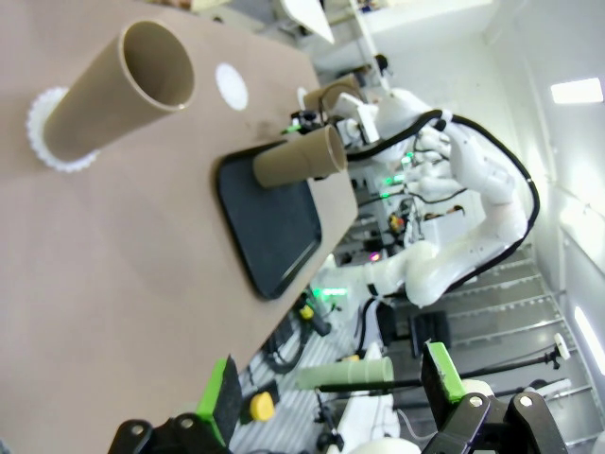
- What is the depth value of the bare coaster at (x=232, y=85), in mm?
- 615 millimetres.
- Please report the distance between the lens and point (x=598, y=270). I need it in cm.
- 253.1 centimetres from the camera.
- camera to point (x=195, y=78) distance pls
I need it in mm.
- Approximately 262 millimetres.
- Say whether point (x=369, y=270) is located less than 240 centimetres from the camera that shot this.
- Yes.
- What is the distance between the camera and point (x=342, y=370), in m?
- Point (x=342, y=370) sits about 0.840 metres away.
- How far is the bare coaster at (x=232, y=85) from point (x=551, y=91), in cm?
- Best guess: 376.1 centimetres.
